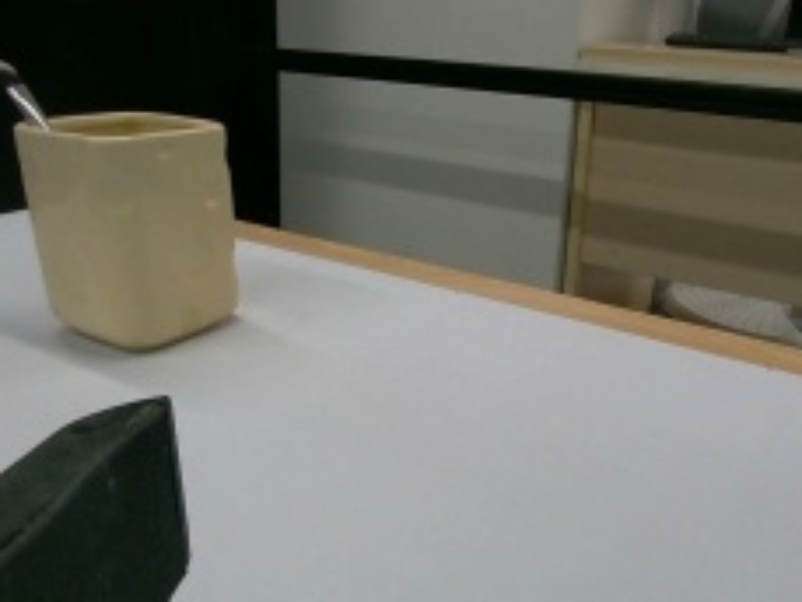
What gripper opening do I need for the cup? Approx. 97 mm
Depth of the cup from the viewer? Approx. 353 mm
